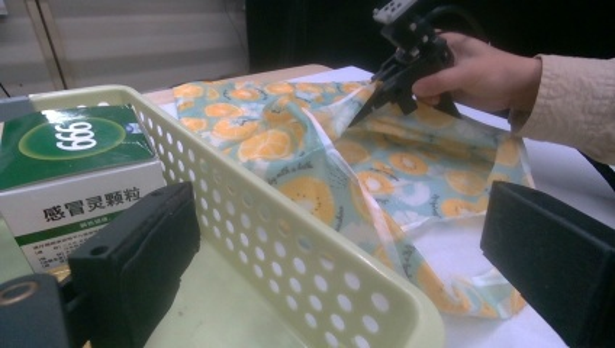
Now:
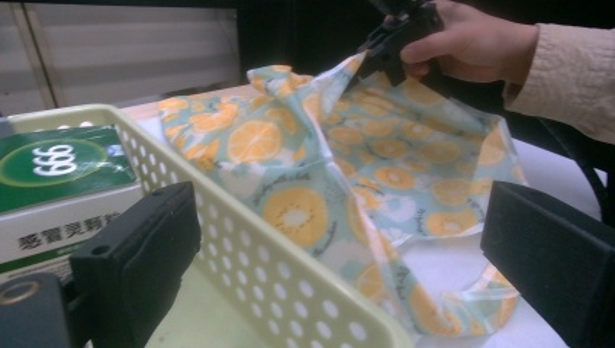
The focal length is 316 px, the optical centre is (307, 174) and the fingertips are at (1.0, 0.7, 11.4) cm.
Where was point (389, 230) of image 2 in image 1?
[404, 213]
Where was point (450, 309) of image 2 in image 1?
[459, 288]
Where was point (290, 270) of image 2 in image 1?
[311, 244]
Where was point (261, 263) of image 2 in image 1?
[281, 237]
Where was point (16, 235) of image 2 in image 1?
[41, 207]
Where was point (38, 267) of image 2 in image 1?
[62, 239]
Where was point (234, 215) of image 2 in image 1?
[253, 190]
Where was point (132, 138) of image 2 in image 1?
[149, 118]
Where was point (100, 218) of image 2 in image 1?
[120, 192]
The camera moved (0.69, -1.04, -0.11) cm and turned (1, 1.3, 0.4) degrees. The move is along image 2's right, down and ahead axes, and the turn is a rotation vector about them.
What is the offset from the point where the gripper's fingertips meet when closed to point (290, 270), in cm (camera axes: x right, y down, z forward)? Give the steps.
Match in image 1: (311, 244)
Lens distortion: small
Without the rotation = (311, 244) rotated by (-1, -1.3, -0.4) degrees = (304, 250)
Shift in y = 250 - 270 = -20 px
Pixels from centre = 250 - 174 = 76 px
Depth = (focal length × move down - pixels from centre × move ahead) / shift = (316 × (-1.04) - 76 × (-0.11)) / (-20) = (-328.64 - (-8.36)) / (-20) = -320.28 / (-20) = 16.0 cm
Right of the camera = (x - centre x) × depth / focal length = (290 - 307) × 16.0 / 316 = -0.9 cm
Down from the camera = (y - centre y) × depth / focal length = (270 - 174) × 16.0 / 316 = 4.9 cm
Offset = (right, down, depth) - fingertips = (-0.9, 4.9, 16.0) - (1.0, 0.7, 11.4) = (-1.9, 4.2, 4.6) cm
Between the fingers? no
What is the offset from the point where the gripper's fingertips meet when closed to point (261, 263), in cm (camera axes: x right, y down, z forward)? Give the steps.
Match in image 1: (281, 237)
Lens distortion: small
Without the rotation = (281, 237) rotated by (-1, -1.3, -0.4) degrees = (274, 243)
Shift in y = 243 - 263 = -20 px
Pixels from centre = 243 - 174 = 69 px
Depth = (focal length × move down - pixels from centre × move ahead) / shift = (316 × (-1.04) - 69 × (-0.11)) / (-20) = (-328.64 - (-7.59)) / (-20) = -321.05 / (-20) = 16.1 cm
Right of the camera = (x - centre x) × depth / focal length = (261 - 307) × 16.1 / 316 = -2.3 cm
Down from the camera = (y - centre y) × depth / focal length = (263 - 174) × 16.1 / 316 = 4.5 cm
Offset = (right, down, depth) - fingertips = (-2.3, 4.5, 16.1) - (1.0, 0.7, 11.4) = (-3.3, 3.8, 4.7) cm
Between the fingers? no
